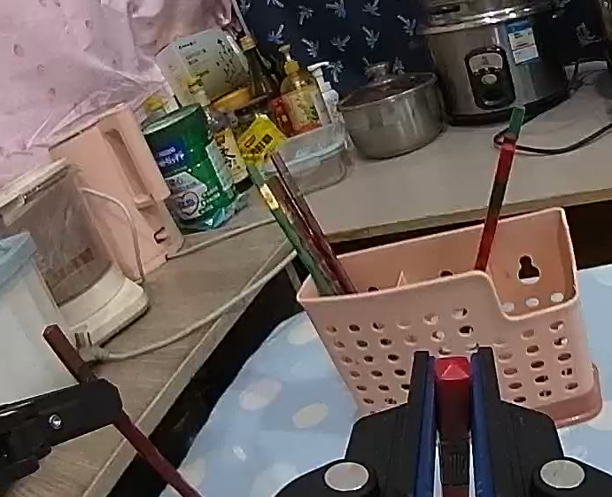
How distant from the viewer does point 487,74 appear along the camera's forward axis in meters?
0.84

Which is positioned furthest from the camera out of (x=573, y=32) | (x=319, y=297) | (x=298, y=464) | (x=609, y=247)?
(x=573, y=32)

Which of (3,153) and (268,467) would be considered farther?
(3,153)

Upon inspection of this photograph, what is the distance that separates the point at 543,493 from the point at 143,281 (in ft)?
2.60

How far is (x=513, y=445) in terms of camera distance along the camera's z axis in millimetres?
83

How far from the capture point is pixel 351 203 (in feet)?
2.72

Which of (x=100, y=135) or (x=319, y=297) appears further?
(x=100, y=135)

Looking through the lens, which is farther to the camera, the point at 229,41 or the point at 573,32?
the point at 229,41

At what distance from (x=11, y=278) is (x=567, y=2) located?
1095mm

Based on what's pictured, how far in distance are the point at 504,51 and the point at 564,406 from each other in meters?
0.66

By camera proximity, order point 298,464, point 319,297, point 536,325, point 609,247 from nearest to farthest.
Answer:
point 536,325
point 319,297
point 298,464
point 609,247

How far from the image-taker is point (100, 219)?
753 mm

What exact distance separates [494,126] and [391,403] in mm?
654

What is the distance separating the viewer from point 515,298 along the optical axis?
0.38 m

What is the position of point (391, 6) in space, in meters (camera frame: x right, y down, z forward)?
(0.173, -0.547, 1.151)

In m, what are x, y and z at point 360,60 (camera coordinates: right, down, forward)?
(0.120, -0.454, 1.279)

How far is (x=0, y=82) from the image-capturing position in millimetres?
760

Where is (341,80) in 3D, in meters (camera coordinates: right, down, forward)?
(0.077, -0.418, 1.331)

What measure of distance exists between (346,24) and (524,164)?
2.306 feet

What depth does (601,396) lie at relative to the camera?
355 millimetres

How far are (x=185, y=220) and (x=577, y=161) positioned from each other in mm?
661

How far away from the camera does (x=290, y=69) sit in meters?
1.14

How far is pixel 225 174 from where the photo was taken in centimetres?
98.0
